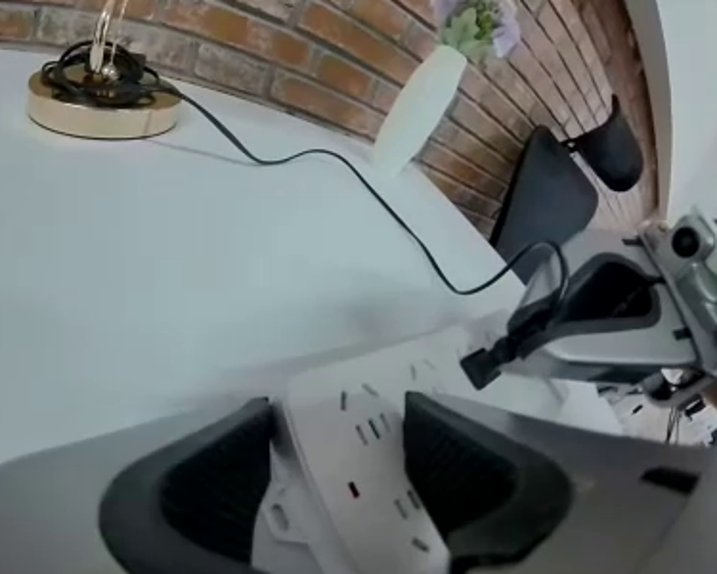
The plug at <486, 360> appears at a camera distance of 13.4 cm.
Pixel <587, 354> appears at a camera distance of 11.7 cm.
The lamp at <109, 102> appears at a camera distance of 15.8 cm.
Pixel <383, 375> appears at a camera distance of 11.6 cm.
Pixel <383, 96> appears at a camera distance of 46.9 cm.
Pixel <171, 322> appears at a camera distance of 12.1 cm.
